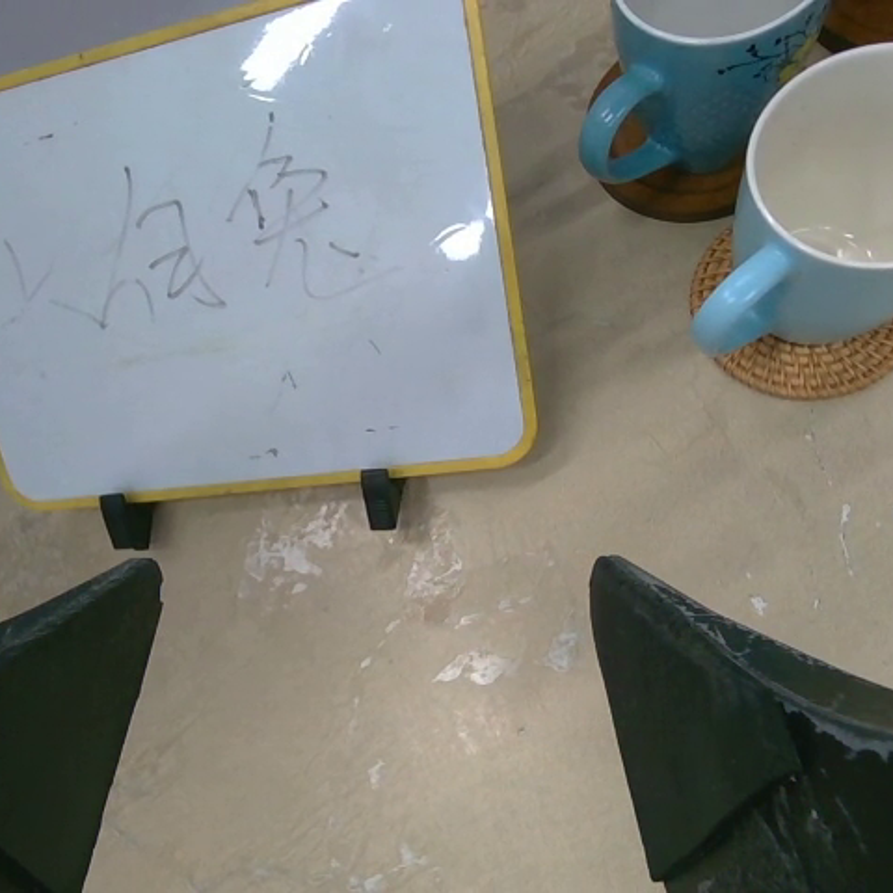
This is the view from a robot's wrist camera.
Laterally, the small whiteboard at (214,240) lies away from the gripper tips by 8.2 centimeters to the left.
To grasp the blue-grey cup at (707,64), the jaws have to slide right.
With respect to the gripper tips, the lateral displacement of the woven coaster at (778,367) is 17.8 centimeters to the right.
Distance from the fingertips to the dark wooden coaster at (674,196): 29.4 centimeters.
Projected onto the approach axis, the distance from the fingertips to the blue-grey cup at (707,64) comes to 21.3 centimeters.
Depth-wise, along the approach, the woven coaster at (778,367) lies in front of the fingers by 17.0 centimeters.
